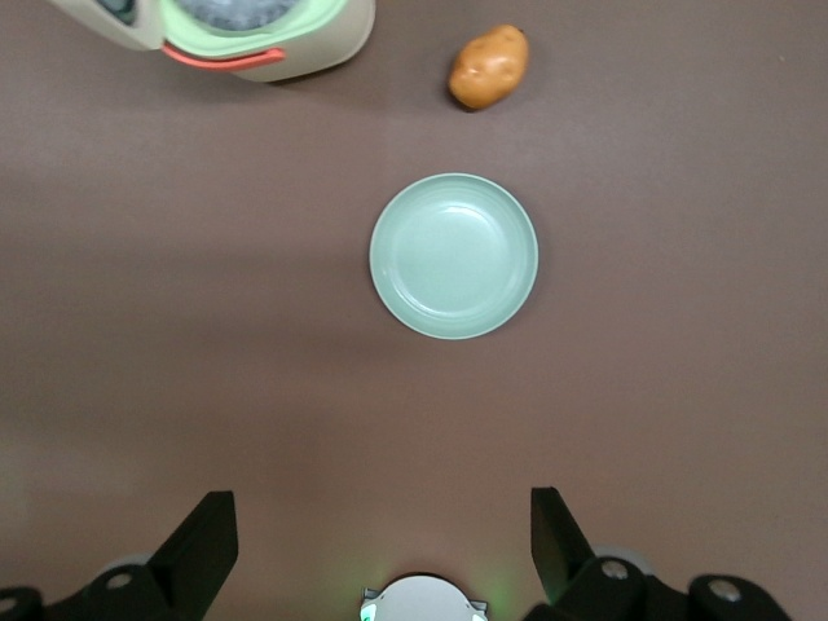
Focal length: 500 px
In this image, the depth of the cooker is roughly 43.2 cm.
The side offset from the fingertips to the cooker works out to 13.7 cm left.
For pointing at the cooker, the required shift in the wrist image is up.
